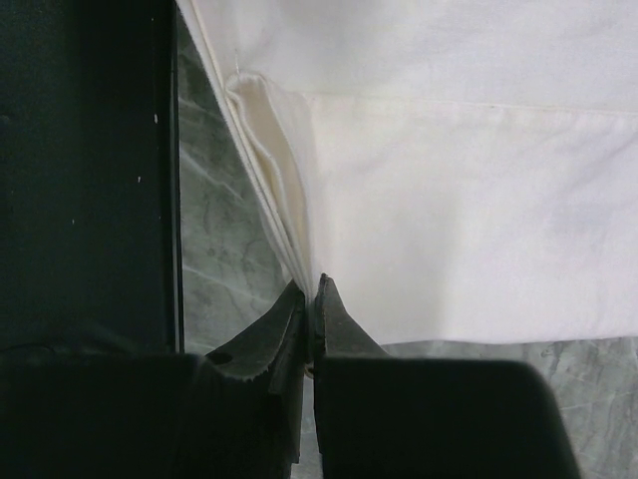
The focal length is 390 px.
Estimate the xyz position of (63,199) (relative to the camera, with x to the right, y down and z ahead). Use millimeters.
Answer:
(-115, -17, 169)

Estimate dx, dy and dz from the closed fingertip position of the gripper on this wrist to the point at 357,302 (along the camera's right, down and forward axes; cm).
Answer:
(2.0, 1.4, 4.6)

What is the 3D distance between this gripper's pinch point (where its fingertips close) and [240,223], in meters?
0.051

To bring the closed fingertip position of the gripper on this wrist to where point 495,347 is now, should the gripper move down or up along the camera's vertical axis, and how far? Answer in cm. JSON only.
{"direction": "down", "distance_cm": 4.1}

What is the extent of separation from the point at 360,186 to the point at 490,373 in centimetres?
14.7

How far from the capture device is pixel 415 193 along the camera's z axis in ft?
0.587

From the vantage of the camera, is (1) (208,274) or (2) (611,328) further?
(2) (611,328)

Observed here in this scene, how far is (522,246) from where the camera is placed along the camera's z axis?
19.2 cm

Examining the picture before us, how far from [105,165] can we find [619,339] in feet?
0.903

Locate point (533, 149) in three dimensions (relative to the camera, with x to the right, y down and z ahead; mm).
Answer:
(93, -40, 176)

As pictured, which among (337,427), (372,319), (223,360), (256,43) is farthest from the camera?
(372,319)

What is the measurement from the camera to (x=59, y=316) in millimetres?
187

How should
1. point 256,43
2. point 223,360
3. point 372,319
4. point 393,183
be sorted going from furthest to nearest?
point 372,319 → point 393,183 → point 256,43 → point 223,360

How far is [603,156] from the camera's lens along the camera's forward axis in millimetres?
179

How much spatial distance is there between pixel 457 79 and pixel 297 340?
13.3 centimetres

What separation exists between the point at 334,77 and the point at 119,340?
161 mm

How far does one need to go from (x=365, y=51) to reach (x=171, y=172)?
0.314 ft

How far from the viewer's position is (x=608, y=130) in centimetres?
17.6

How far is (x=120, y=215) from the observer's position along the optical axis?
0.568 feet

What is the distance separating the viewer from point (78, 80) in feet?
0.506

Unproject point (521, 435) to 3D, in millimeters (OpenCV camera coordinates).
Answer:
(15, 15, 30)

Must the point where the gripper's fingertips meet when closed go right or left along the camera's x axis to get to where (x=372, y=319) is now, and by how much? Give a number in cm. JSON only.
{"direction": "right", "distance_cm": 2.8}

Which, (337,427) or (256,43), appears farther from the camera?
(256,43)

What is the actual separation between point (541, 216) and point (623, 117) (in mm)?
55

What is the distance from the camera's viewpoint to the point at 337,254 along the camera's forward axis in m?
0.186

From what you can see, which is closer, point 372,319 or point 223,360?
point 223,360

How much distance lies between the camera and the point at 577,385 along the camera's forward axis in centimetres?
22.3
